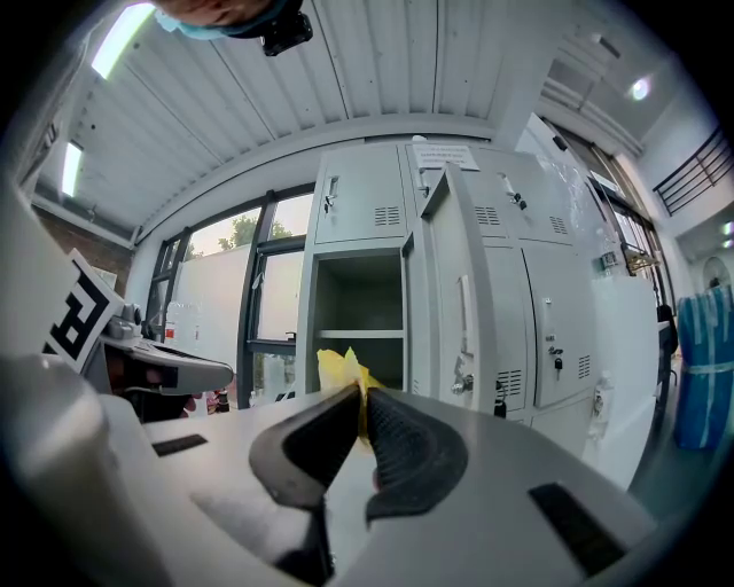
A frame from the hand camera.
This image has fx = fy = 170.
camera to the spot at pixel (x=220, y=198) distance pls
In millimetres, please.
roughly 1515 mm
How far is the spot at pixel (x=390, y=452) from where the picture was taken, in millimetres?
roughly 75 mm
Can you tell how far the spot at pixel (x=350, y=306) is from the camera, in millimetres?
roughly 825 mm
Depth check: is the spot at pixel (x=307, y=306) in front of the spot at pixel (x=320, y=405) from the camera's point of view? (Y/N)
N
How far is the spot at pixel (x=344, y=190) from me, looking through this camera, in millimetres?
roughly 498 mm
